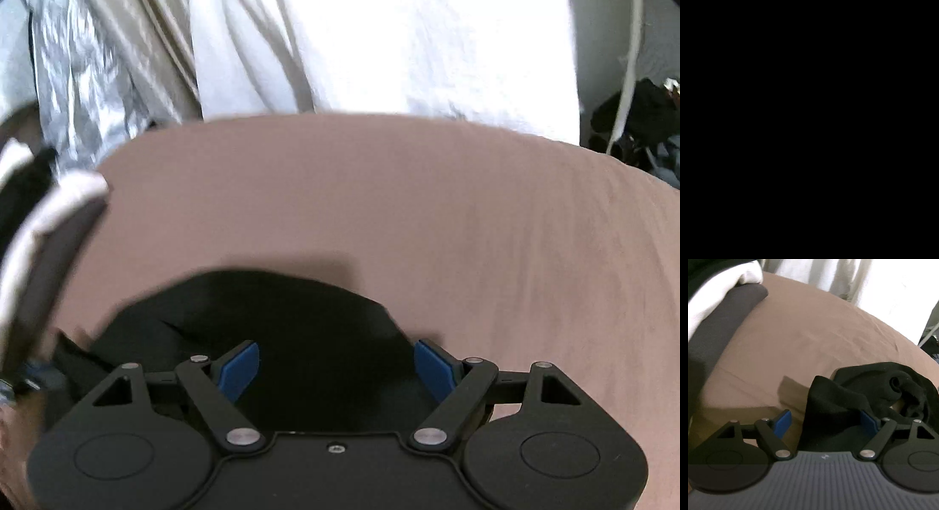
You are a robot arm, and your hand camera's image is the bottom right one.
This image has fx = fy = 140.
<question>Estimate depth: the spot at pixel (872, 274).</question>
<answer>47.8 cm</answer>
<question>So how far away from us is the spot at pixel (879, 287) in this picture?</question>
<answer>51.1 cm</answer>
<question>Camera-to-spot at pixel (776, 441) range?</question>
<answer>7.7 cm</answer>
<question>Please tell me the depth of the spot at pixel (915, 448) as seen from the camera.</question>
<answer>5.6 cm</answer>
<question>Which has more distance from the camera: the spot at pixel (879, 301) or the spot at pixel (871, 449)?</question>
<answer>the spot at pixel (879, 301)</answer>
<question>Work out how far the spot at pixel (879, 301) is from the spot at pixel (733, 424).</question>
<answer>72.5 cm</answer>
